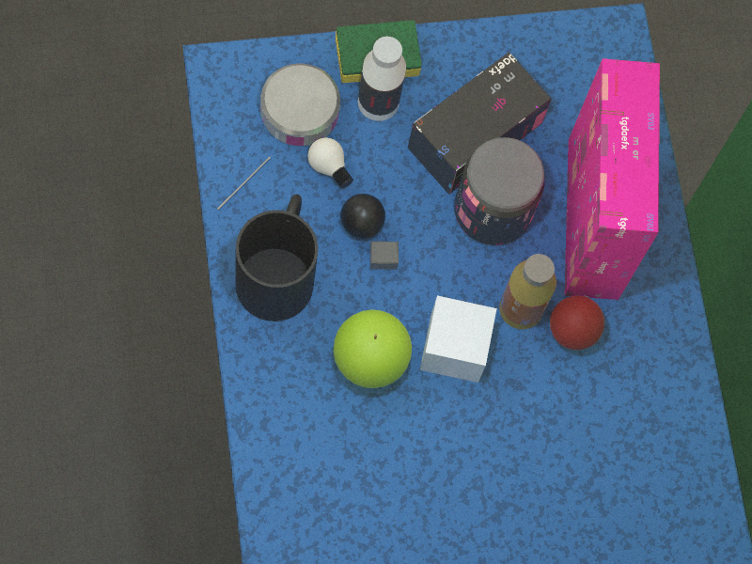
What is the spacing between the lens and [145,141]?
2.871 m

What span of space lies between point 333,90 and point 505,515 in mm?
487

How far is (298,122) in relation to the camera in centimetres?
207.3

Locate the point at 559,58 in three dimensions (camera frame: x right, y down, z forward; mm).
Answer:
(203, -247, 2158)

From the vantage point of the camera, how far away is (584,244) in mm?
1959

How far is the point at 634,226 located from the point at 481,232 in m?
0.220

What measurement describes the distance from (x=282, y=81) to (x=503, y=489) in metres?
0.493

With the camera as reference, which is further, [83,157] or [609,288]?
[83,157]

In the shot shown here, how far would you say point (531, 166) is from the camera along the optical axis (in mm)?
1996

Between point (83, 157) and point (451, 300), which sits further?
point (83, 157)

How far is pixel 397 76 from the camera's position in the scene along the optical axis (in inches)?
79.86

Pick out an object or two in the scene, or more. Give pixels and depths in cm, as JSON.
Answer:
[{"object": "jar", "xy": [499, 191], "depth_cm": 198.5}, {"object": "ball", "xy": [577, 322], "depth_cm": 200.0}]

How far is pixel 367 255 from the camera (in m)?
2.067

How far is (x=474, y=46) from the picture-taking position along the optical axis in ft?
7.072

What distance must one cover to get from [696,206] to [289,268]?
0.971m

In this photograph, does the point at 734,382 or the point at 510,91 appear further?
the point at 734,382

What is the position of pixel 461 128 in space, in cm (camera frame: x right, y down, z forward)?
(8.9, -16.1, 204.8)

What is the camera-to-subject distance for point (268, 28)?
9.663 feet
